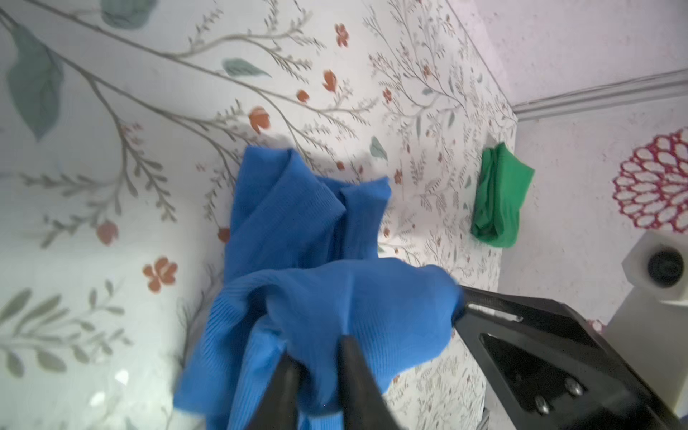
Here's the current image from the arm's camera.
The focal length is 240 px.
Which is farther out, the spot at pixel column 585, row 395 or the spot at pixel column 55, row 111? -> spot at pixel column 585, row 395
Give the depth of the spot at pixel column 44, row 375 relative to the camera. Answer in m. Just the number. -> 0.108
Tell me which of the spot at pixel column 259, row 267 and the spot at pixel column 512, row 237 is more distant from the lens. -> spot at pixel column 512, row 237
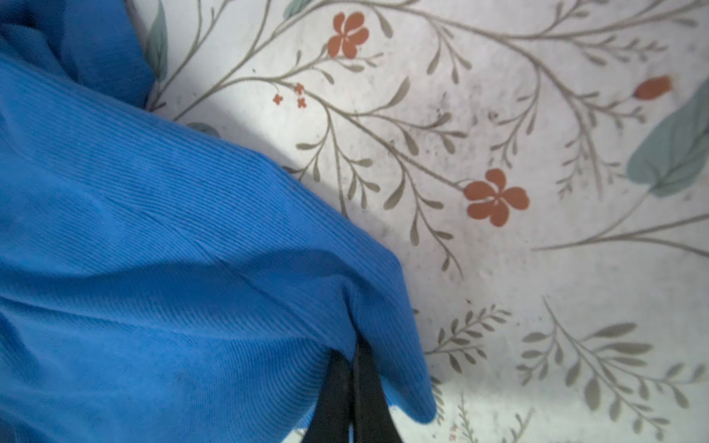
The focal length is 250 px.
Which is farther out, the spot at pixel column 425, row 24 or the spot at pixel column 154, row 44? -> spot at pixel column 154, row 44
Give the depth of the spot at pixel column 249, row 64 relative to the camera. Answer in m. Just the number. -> 0.103
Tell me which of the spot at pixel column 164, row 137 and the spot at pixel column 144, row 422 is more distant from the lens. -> spot at pixel column 144, row 422
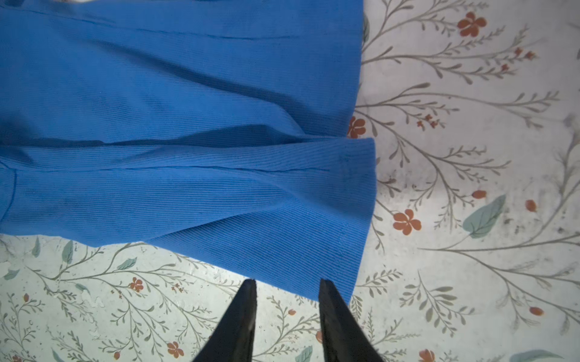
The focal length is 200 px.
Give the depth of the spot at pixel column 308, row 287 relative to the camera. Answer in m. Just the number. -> 0.162
